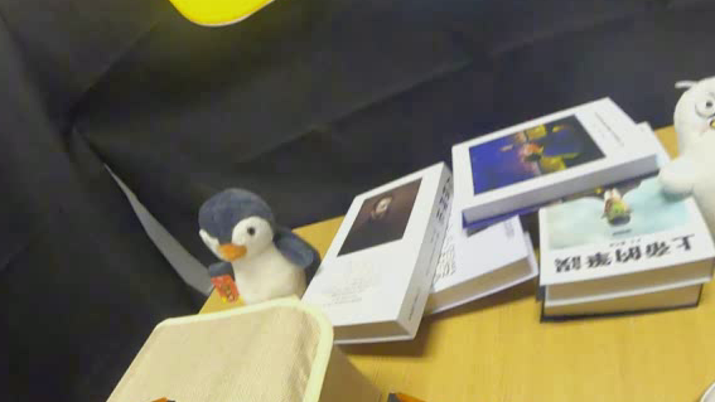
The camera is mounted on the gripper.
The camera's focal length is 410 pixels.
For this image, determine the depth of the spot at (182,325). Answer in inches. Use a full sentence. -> The range from the camera to the spot at (182,325) is 15.2 inches.
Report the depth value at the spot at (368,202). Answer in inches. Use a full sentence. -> The distance from the camera to the spot at (368,202) is 25.3 inches.
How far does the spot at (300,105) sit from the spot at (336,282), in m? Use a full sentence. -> The spot at (300,105) lies at a distance from the spot at (336,282) of about 0.423 meters.
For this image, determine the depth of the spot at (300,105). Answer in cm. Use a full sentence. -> The spot at (300,105) sits 75.6 centimeters from the camera.
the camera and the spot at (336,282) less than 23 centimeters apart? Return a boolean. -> false
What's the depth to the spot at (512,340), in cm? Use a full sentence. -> The camera is separated from the spot at (512,340) by 38.4 centimeters.
